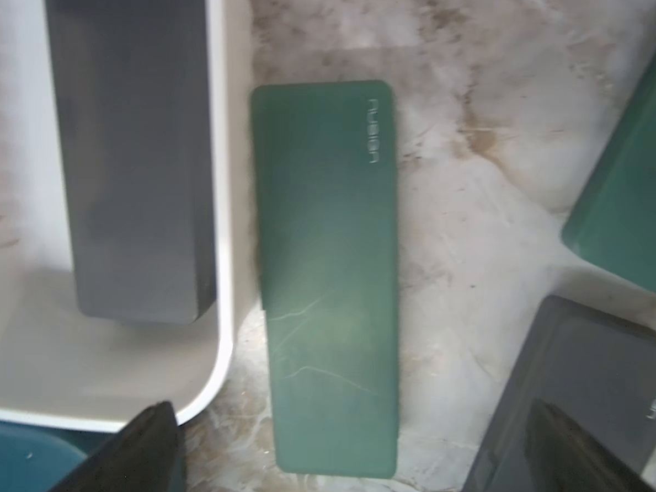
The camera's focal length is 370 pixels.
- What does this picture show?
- It shows several green and dark grey flat rectangular cases on a marbled surface, with one of the grey ones inside a white tray.
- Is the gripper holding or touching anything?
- The gripper doesn't appear to be holding anything.
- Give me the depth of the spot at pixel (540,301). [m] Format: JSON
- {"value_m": 0.202}
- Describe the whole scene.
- A camera looks down on a cream and brown marbled surface with a long green case lying in the middle. To the left is a white tray with a dark grey case in it, and a blue-green object shows at the bottom left corner. On the right, another green item and a dark grey one are partly in view, and two dark gripper fingers reach in from the bottom edge.
